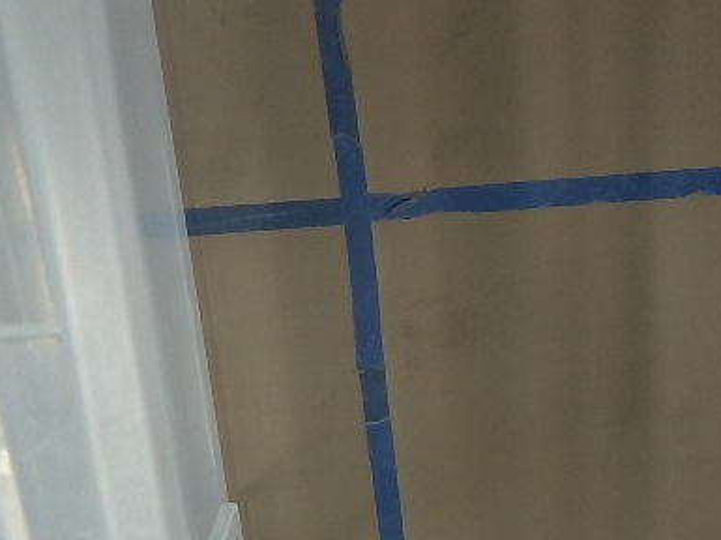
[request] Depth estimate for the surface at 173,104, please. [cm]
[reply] That's 31.4 centimetres.
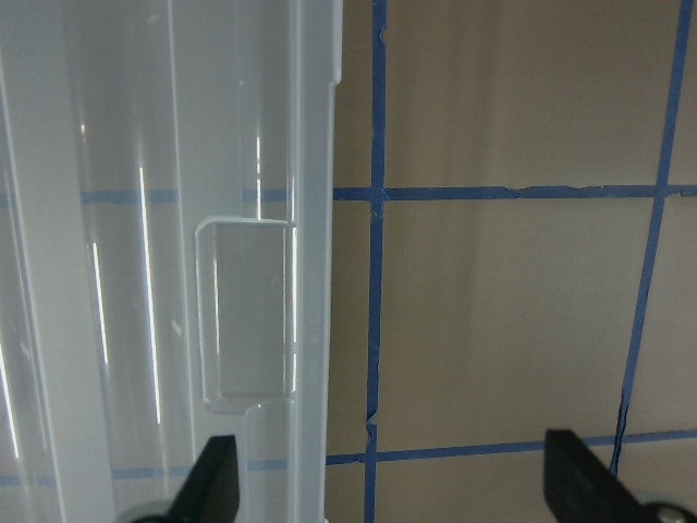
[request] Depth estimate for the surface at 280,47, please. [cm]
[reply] That's 35.9 centimetres.
